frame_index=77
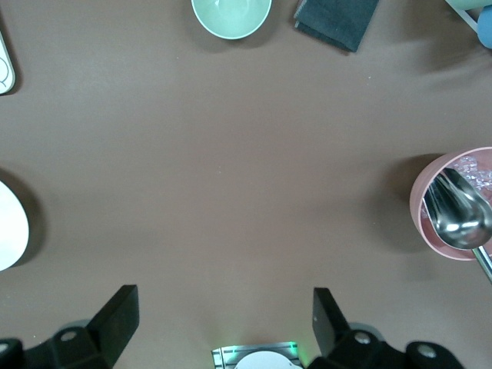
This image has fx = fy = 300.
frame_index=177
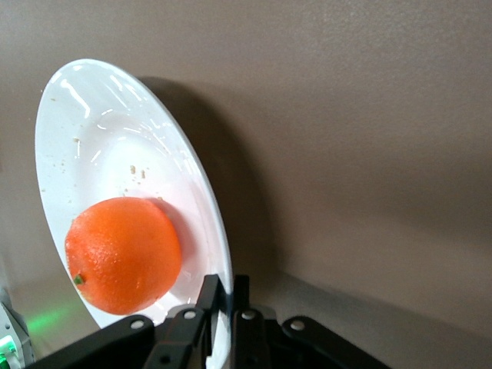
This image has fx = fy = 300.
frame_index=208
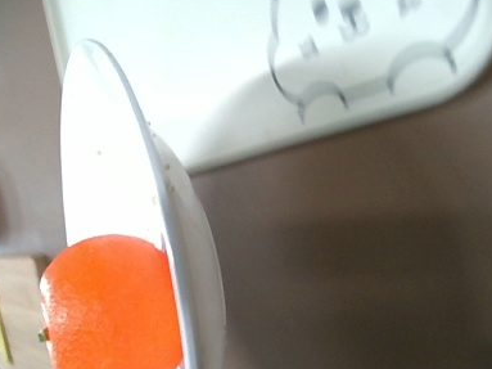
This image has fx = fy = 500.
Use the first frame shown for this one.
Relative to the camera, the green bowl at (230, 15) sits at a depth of 0.481 meters.
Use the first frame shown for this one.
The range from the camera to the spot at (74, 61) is 0.511 meters.
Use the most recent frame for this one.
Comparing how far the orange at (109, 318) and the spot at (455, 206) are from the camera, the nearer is the orange at (109, 318).
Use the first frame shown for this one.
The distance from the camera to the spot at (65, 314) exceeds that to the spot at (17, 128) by 0.111 meters.
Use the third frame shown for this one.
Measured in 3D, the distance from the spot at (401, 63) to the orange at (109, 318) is 0.165 meters.
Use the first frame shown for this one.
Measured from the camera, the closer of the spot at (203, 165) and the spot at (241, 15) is the spot at (241, 15).
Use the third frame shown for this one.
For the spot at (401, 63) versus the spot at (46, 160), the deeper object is the spot at (46, 160).
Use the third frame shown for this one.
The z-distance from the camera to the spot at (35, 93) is 0.554 meters.
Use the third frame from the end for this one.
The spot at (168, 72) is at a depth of 0.515 meters.
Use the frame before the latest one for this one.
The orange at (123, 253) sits 0.166 meters from the camera.
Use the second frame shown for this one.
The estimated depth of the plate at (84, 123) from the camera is 0.208 meters.
